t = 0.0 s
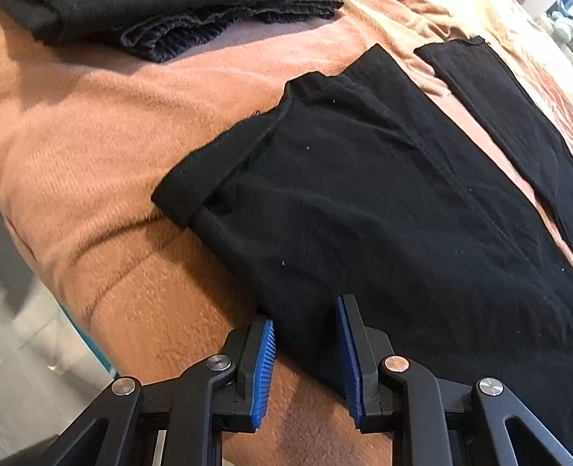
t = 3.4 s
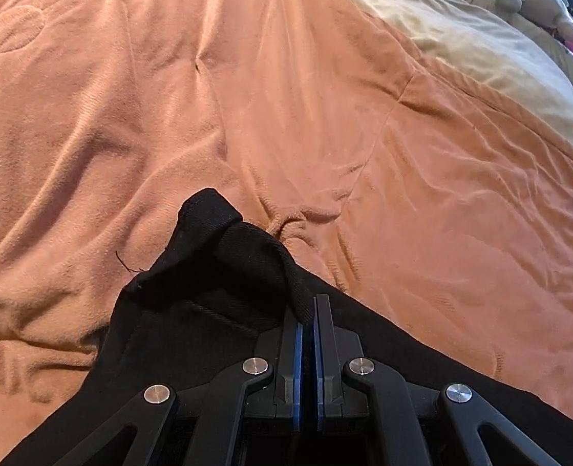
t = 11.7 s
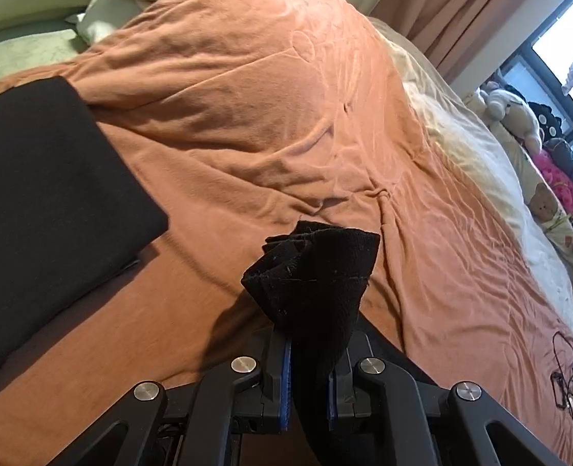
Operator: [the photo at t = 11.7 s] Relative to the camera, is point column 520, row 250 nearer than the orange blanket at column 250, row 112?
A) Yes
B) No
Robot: B
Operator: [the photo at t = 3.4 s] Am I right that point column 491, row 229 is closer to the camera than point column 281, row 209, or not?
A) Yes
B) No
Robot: B
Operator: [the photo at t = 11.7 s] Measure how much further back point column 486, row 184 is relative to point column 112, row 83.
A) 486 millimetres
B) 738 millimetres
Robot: A
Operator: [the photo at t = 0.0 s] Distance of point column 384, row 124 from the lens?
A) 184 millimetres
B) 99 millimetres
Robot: A
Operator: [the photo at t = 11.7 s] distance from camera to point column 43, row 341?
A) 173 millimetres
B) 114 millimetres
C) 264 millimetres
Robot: A
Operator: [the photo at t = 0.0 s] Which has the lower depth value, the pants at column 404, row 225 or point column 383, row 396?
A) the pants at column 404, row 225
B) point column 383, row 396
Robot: B
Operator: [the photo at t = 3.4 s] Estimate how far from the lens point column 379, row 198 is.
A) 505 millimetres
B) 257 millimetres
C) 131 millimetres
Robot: B
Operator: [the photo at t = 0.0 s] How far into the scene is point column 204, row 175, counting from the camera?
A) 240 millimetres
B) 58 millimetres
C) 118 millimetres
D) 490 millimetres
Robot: C
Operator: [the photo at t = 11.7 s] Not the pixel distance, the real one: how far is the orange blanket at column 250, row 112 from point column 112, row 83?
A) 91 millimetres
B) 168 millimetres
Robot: B
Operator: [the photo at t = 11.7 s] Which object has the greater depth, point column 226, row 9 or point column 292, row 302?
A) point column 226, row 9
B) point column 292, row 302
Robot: A
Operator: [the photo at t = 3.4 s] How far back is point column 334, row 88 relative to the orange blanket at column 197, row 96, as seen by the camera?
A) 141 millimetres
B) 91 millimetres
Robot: B
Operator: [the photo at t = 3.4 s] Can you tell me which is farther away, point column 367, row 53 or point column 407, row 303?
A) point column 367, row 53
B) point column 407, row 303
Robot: A
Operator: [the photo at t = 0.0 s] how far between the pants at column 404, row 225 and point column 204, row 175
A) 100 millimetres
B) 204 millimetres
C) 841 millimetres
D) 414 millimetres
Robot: A
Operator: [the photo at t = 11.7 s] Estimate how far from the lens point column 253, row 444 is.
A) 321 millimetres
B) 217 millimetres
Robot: B
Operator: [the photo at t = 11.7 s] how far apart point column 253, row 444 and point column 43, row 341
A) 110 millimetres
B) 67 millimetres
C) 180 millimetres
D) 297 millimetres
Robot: C
